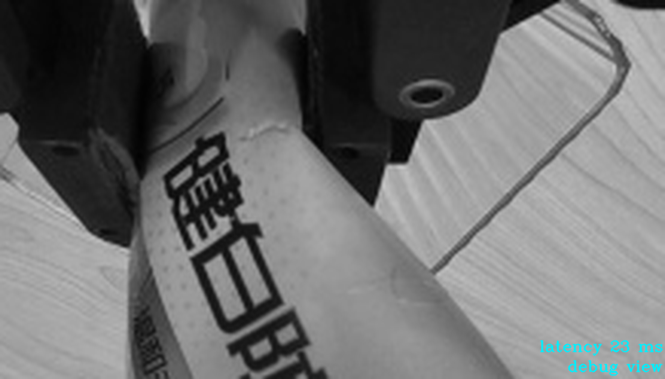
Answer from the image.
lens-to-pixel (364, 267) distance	7 centimetres
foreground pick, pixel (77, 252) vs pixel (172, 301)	pixel (172, 301)
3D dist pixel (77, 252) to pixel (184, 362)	20 centimetres
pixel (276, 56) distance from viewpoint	9 centimetres
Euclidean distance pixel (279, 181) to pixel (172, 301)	2 centimetres
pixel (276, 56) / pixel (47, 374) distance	26 centimetres
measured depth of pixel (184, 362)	8 centimetres
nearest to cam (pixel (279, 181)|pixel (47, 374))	pixel (279, 181)
